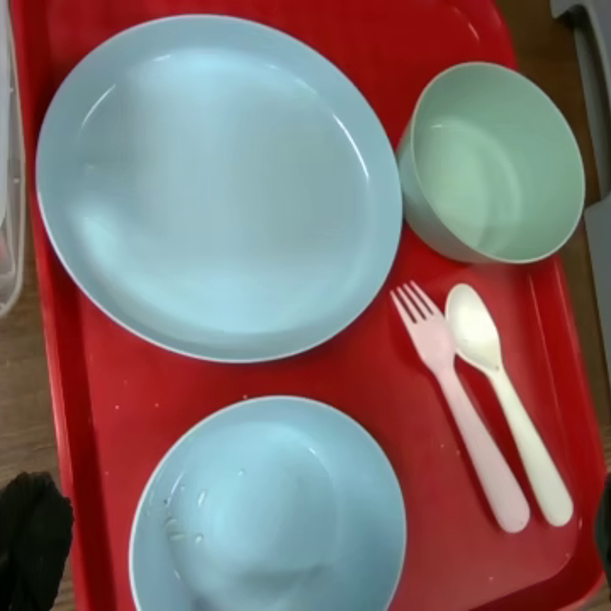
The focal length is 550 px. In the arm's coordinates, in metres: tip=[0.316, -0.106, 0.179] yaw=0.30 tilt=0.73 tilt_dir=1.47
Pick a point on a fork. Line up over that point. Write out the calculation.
Fork: pixel (421, 314)
Spot straight below the gripper: (202, 450)
Gap right in the image ≈ 0.121 m
Gap up in the image ≈ 0.076 m
Image right, in the arm's axes = (cos(yaw), sin(yaw)) = (cos(0.30), sin(0.30)) = (0.955, 0.296)
Image up, in the arm's axes = (-sin(yaw), cos(yaw)) = (-0.296, 0.955)
Move = gap right × image right + gap up × image up = 0.121 × (0.955, 0.296) + 0.076 × (-0.296, 0.955) = (0.093, 0.108) m
Goal = tip + move = (0.316, -0.106) + (0.093, 0.108) = (0.409, 0.002) m
Length of the move = √(0.093² + 0.108²) = 0.143 m
Lined up to begin with (within 0.02 m)? 0.143 ≥ 0.02, so no
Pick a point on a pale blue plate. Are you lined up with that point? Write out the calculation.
Pale blue plate: pixel (221, 185)
Spot straight below the gripper: (202, 450)
Gap right in the image ≈ 0.002 m
Gap up in the image ≈ 0.139 m
Image right, in the arm's axes = (cos(yaw), sin(yaw)) = (cos(0.30), sin(0.30)) = (0.955, 0.296)
Image up, in the arm's axes = (-sin(yaw), cos(yaw)) = (-0.296, 0.955)
Move = gap right × image right + gap up × image up = 0.002 × (0.955, 0.296) + 0.139 × (-0.296, 0.955) = (-0.039, 0.133) m
Goal = tip + move = (0.316, -0.106) + (-0.039, 0.133) = (0.277, 0.027) m
Length of the move = √((-0.039)² + 0.133²) = 0.139 m
Lined up (within 0.02 m)? 0.139 ≥ 0.02, so no
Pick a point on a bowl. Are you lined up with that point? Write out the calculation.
Bowl: pixel (489, 158)
Spot straight below the gripper: (202, 450)
Gap right in the image ≈ 0.176 m
Gap up in the image ≈ 0.186 m
Image right, in the arm's axes = (cos(yaw), sin(yaw)) = (cos(0.30), sin(0.30)) = (0.955, 0.296)
Image up, in the arm's axes = (-sin(yaw), cos(yaw)) = (-0.296, 0.955)
Move = gap right × image right + gap up × image up = 0.176 × (0.955, 0.296) + 0.186 × (-0.296, 0.955) = (0.113, 0.230) m
Goal = tip + move = (0.316, -0.106) + (0.113, 0.230) = (0.429, 0.124) m
Length of the move = √(0.113² + 0.230²) = 0.256 m
Lined up (within 0.02 m)? 0.256 ≥ 0.02, so no
